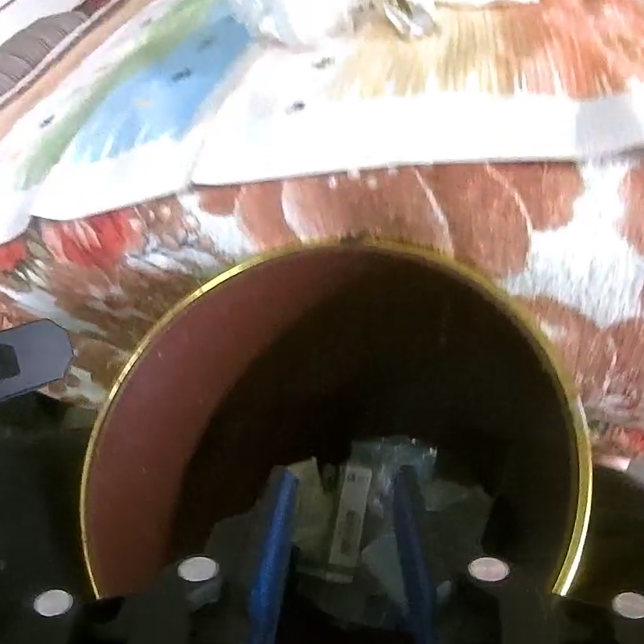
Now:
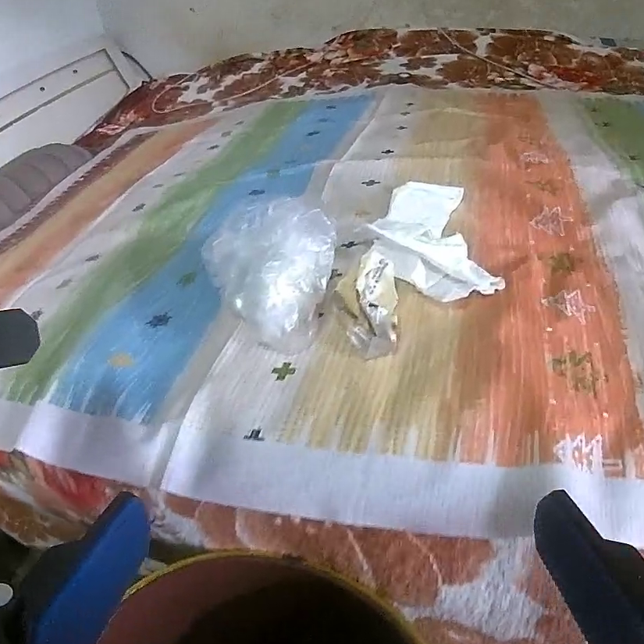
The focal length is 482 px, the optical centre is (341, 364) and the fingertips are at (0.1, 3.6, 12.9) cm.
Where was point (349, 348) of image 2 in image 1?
[389, 35]
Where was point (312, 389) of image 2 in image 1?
[356, 66]
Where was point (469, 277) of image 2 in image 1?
out of view
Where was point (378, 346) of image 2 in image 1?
[421, 25]
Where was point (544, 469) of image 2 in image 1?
[619, 100]
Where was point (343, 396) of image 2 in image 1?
[391, 65]
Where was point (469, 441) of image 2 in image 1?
[534, 78]
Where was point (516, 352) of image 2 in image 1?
[564, 28]
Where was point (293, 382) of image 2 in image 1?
[335, 67]
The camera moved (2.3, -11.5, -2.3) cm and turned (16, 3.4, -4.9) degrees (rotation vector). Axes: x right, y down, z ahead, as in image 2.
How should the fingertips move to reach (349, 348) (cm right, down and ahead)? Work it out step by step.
Same point in image 1: (389, 35)
Lens distortion: too large to triangulate
Depth by eye ≈ 32.5 cm
Right of the camera = (x - centre x) × depth / focal length = (349 - 341) × 32.5 / 482 = 0.5 cm
Down from the camera = (y - centre y) × depth / focal length = (348 - 364) × 32.5 / 482 = -1.1 cm
From the fingertips = (right, down, depth) - fingertips = (0.5, -1.1, 32.5) - (0.1, 3.6, 12.9) = (0.4, -4.7, 19.6) cm
Would the fingertips close on that exact spot? no
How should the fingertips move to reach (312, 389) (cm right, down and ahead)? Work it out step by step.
Same point in image 1: (356, 66)
Lens distortion: too large to triangulate
Depth by eye ≈ 30.4 cm
Right of the camera = (x - centre x) × depth / focal length = (312 - 341) × 30.4 / 482 = -1.8 cm
Down from the camera = (y - centre y) × depth / focal length = (389 - 364) × 30.4 / 482 = 1.6 cm
From the fingertips = (right, down, depth) - fingertips = (-1.8, 1.6, 30.4) - (0.1, 3.6, 12.9) = (-1.9, -2.0, 17.5) cm
Would the fingertips close on that exact spot? no
